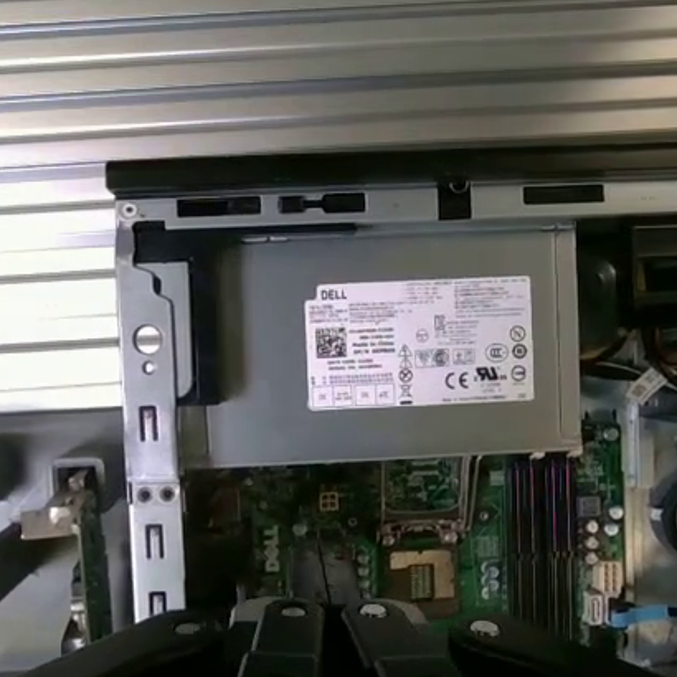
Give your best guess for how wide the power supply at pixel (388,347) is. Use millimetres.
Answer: 78 mm
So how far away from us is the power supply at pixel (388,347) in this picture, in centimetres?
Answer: 22.3 cm
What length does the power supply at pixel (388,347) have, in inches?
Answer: 4.8 in
